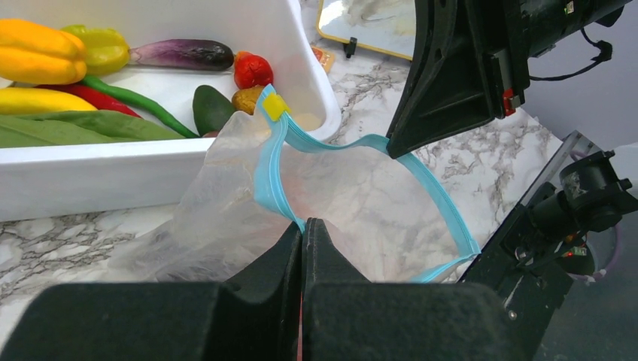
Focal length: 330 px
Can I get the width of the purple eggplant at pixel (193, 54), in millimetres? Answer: Around 41 millimetres across.
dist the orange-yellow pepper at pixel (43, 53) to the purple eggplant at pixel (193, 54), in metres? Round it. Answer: About 0.18 metres apart.
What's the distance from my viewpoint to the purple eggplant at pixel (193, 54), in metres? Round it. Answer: The camera is 0.48 metres from the purple eggplant at pixel (193, 54).
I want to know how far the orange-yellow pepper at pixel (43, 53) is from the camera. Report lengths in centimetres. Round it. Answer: Depth: 36 centimetres.
